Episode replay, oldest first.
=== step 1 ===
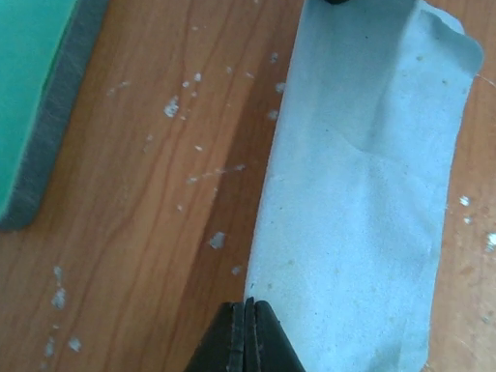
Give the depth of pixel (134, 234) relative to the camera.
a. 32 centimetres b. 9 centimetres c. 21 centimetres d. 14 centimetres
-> d.
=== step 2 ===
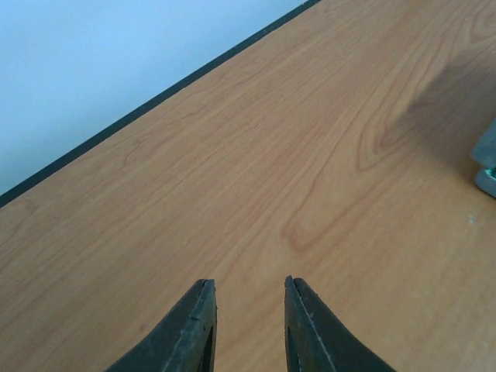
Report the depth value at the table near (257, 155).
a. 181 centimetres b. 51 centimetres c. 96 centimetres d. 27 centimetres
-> d.
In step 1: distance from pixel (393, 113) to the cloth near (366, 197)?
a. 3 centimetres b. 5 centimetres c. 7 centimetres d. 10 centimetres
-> a.
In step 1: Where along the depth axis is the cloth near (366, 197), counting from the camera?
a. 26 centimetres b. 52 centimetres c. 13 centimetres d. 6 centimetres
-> c.
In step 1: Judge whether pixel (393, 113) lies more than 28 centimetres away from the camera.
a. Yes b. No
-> b.
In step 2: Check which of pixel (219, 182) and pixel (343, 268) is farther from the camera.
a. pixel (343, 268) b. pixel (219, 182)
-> b.
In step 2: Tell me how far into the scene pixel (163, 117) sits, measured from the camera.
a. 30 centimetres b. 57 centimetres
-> a.
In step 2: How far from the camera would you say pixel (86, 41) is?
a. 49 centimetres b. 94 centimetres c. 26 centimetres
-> c.
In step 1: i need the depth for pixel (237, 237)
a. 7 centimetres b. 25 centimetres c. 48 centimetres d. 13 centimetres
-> d.
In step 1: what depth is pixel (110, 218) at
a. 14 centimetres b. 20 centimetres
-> a.
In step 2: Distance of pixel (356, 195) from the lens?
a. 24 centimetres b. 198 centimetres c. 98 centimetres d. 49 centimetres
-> a.
